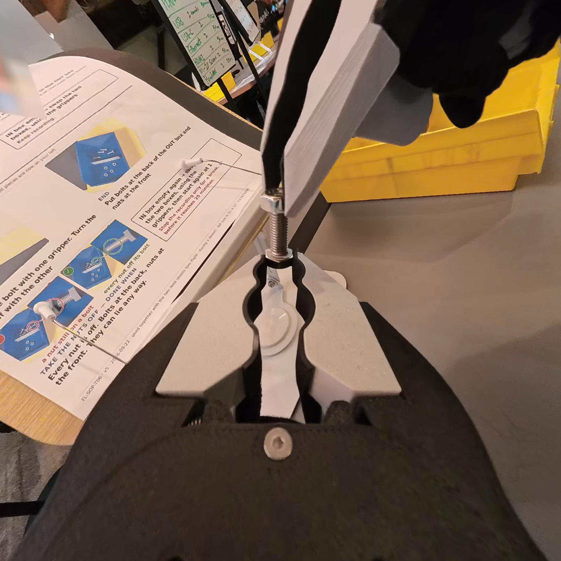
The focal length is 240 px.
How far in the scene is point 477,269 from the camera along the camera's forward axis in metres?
0.262

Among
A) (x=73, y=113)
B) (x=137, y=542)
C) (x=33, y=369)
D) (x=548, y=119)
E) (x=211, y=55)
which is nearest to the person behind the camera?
(x=137, y=542)

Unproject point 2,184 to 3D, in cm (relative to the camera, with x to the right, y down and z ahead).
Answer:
(-24.0, -8.3, 20.3)

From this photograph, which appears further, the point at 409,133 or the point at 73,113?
the point at 73,113

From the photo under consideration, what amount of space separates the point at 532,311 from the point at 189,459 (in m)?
0.305

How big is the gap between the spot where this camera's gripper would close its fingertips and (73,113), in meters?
0.269

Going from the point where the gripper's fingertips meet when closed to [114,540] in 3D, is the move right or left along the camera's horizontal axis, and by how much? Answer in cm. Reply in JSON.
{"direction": "left", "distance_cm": 2.7}

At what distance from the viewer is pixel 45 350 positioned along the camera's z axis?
0.578 feet

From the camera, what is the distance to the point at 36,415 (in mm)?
165

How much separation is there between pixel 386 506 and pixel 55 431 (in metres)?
0.226

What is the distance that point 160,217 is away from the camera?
0.221 metres

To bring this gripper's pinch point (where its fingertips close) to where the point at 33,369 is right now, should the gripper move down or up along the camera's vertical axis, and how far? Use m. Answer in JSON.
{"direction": "down", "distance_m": 0.080}

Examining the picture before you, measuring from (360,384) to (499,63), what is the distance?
0.460ft

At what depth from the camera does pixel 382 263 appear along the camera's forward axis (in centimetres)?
32.7

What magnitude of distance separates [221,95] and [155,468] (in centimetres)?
260.4

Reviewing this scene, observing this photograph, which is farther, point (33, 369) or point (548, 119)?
point (548, 119)

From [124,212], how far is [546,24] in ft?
0.928

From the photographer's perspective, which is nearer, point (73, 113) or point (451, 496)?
point (451, 496)

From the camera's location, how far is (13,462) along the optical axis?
1720 millimetres

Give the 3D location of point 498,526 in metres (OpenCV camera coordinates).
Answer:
(0.039, 0.044, 0.042)

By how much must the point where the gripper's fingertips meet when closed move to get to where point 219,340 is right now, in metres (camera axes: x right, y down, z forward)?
(-0.020, 0.035, -0.074)

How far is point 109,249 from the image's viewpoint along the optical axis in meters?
0.205

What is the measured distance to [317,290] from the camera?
0.101 meters

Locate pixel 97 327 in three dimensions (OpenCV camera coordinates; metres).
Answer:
(-0.144, 0.037, 0.185)

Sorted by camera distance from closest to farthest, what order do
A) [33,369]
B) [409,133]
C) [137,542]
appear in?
1. [137,542]
2. [409,133]
3. [33,369]

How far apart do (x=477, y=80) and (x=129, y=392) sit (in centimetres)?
16.9

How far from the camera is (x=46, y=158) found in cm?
21.6
